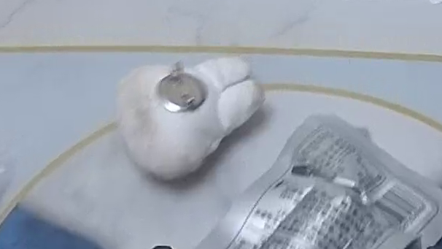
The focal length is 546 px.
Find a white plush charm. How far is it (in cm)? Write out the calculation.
Location: (182, 120)
Endpoints: (118, 128), (258, 112)
Size in the image = sqrt((258 - 118)**2 + (128 - 112)**2) = 141 px
Physical size ~ 5.4 cm
Distance = focal length * physical size / size in the image = 546 * 5.4 / 141 = 20.9 cm
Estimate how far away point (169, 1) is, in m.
0.263
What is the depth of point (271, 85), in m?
0.234
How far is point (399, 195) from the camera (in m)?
0.199
